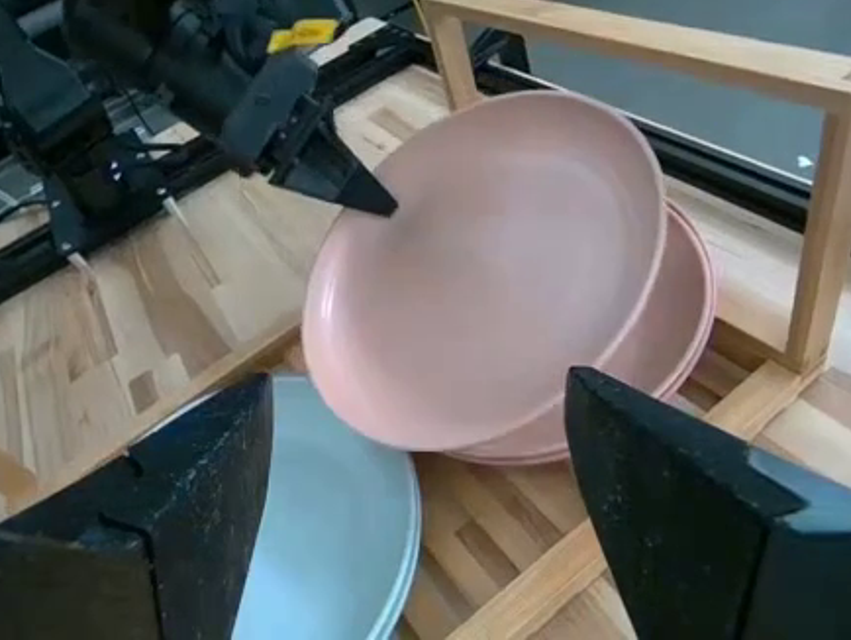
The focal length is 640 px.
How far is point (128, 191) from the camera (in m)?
0.648
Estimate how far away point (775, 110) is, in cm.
170.8
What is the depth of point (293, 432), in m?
0.358
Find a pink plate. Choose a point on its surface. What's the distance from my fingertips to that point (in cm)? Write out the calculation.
Where the fingertips would meet: at (422, 396), depth ~ 10.9 cm
Pink plate: at (477, 293), depth ~ 33.9 cm
Ahead = object depth - fingertip depth = 33.9 - 10.9 = 23.0 cm
Right of the fingertips ~ 5.2 cm
Down from the fingertips ~ -1.6 cm
Straight-line distance = sqrt(ahead**2 + right**2 + down**2) = sqrt(23.0**2 + 5.2**2 + (-1.6)**2) = 23.6 cm
